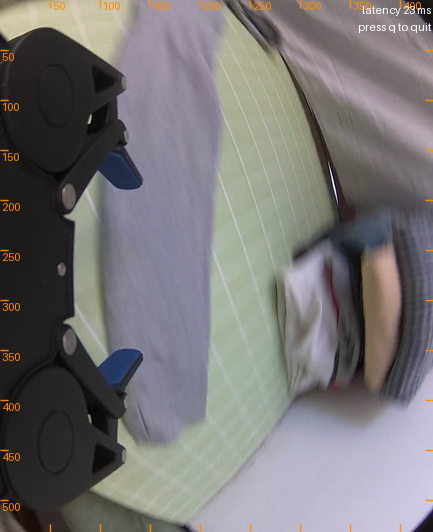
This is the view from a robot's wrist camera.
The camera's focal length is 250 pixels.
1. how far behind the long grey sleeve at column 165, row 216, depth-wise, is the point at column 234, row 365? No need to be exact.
3 in
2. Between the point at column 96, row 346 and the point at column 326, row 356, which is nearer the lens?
The point at column 96, row 346
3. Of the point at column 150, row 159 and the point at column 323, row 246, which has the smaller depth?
The point at column 150, row 159
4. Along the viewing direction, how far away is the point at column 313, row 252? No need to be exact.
14 in
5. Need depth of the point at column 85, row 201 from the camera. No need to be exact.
7 in
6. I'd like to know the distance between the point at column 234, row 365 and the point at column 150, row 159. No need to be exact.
10 in
